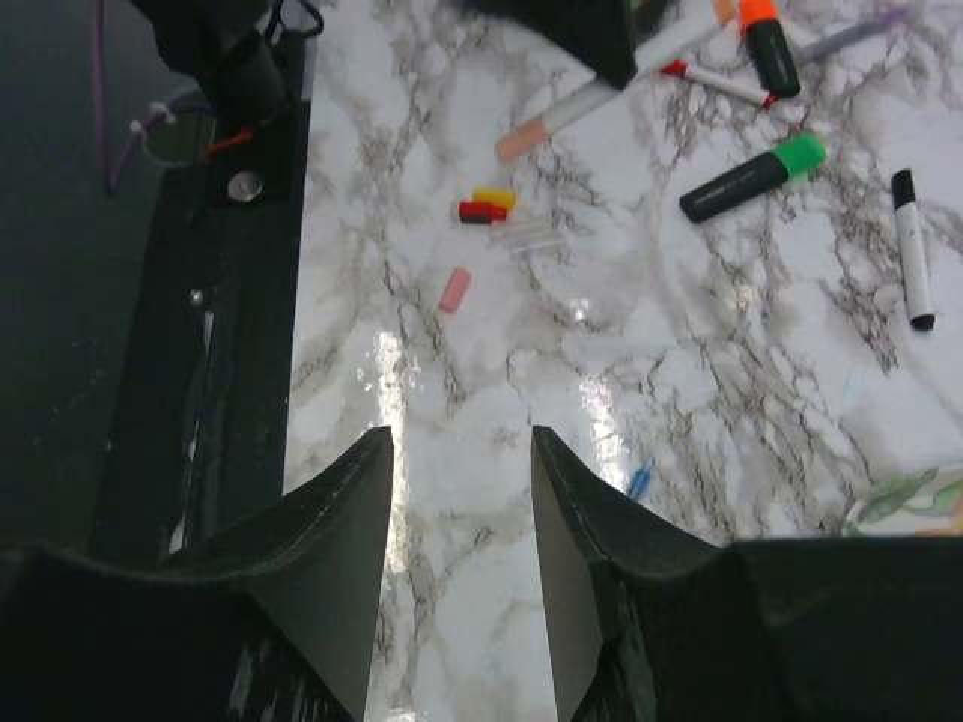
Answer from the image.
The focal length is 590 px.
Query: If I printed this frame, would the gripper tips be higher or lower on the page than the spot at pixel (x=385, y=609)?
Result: higher
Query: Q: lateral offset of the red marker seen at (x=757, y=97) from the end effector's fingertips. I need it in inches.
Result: right: 8.6 in
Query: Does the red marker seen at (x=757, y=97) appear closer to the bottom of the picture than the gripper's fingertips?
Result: no
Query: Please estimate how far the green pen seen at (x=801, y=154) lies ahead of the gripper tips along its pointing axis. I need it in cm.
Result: 29.6 cm
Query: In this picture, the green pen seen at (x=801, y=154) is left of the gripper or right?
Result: right
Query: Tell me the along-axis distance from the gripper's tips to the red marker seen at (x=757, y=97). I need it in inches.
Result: 14.3 in
